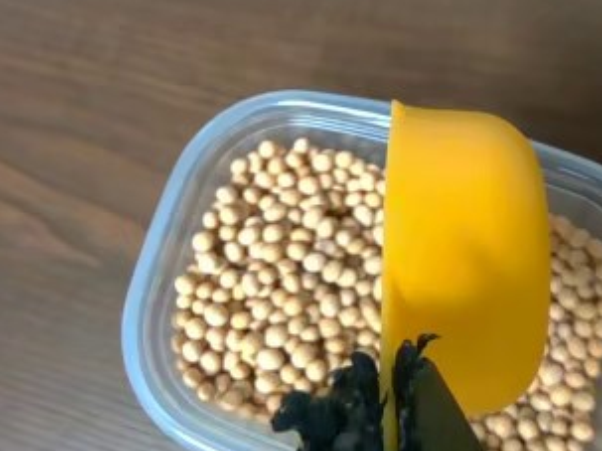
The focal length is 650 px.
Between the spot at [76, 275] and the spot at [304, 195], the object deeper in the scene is the spot at [76, 275].
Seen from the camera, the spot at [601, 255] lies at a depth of 20 centimeters.
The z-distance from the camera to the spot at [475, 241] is 10 centimeters.
